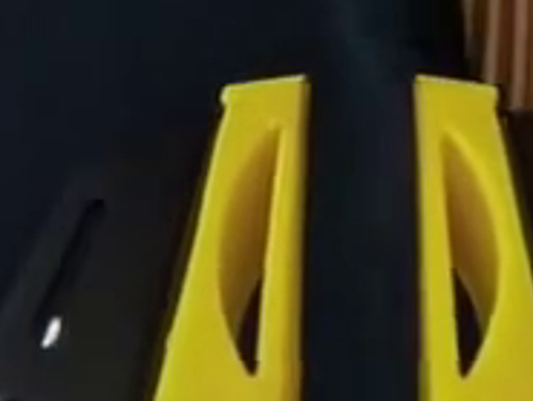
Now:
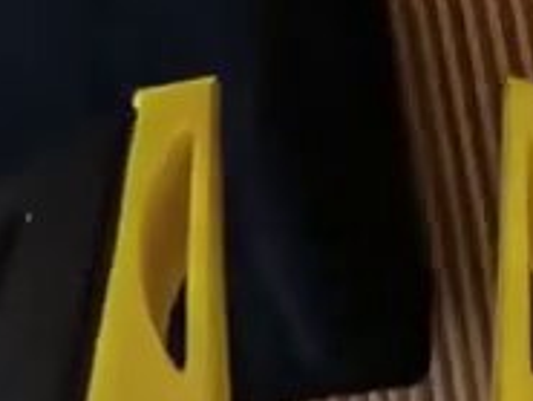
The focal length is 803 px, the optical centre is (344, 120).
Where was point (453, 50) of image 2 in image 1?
out of view
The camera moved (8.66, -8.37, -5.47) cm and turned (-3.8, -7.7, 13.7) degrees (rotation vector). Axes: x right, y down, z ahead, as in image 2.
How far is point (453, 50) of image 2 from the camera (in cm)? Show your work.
Same point in image 1: out of view, so can't triangulate
Estimated depth ~ 24.4 cm
